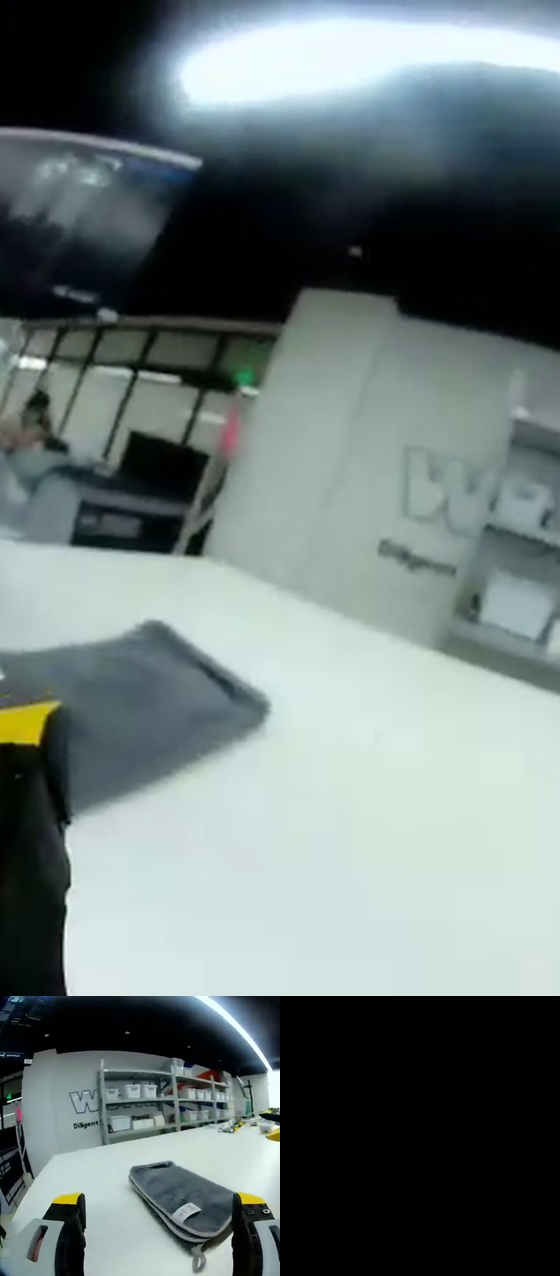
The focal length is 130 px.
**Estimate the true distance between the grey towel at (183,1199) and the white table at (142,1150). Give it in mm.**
The vector from the grey towel at (183,1199) to the white table at (142,1150) has a length of 576 millimetres.

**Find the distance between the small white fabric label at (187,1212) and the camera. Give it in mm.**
The estimated depth of the small white fabric label at (187,1212) from the camera is 198 millimetres.

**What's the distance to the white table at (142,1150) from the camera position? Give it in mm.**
The camera depth at the white table at (142,1150) is 817 millimetres.

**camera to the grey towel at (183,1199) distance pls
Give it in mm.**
In camera coordinates, the grey towel at (183,1199) has a depth of 247 millimetres.

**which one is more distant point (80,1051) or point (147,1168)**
From the camera's viewpoint, the farther of point (80,1051) and point (147,1168) is point (80,1051).

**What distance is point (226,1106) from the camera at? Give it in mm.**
From where the picture was taken, point (226,1106) is about 4037 millimetres away.

